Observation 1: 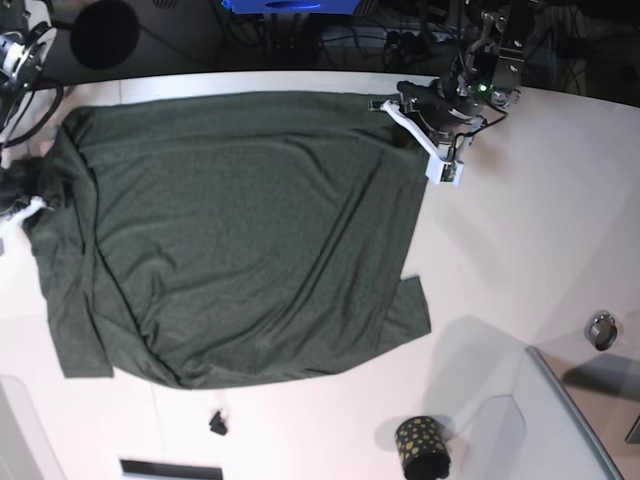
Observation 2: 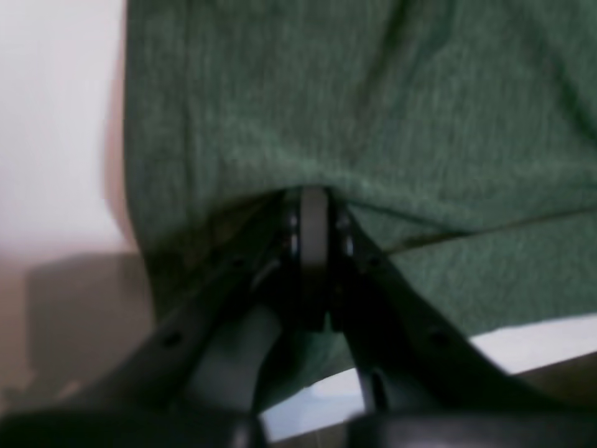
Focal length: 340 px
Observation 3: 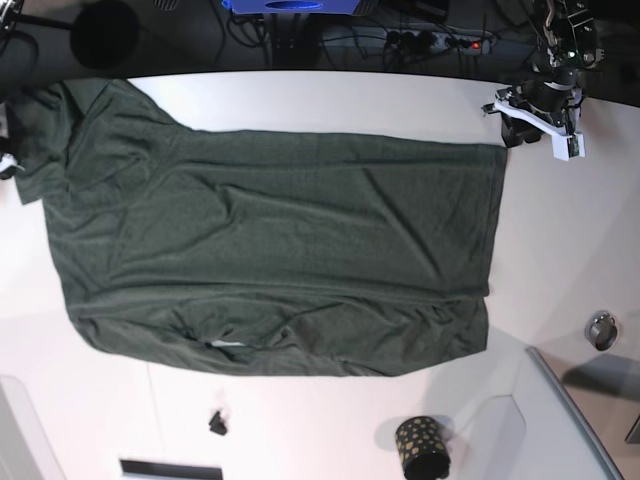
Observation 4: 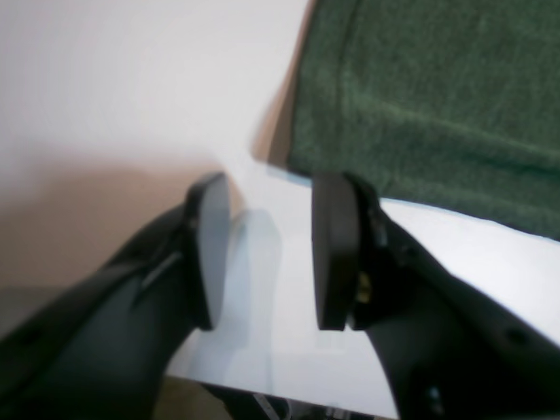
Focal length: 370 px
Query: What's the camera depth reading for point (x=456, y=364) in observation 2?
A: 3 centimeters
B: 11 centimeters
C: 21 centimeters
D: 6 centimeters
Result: D
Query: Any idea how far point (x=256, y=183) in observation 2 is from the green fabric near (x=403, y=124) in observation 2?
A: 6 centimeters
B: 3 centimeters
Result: A
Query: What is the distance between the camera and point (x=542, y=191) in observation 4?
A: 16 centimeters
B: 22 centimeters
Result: A
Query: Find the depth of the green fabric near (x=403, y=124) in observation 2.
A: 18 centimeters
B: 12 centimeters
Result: B
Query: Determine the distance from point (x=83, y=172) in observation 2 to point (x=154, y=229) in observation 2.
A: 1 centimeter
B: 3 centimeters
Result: B
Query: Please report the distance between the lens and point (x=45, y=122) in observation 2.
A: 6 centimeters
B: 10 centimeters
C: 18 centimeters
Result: B
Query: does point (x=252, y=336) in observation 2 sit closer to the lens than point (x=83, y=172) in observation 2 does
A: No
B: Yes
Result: B
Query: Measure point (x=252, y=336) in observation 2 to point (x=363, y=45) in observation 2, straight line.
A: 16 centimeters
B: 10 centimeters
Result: B
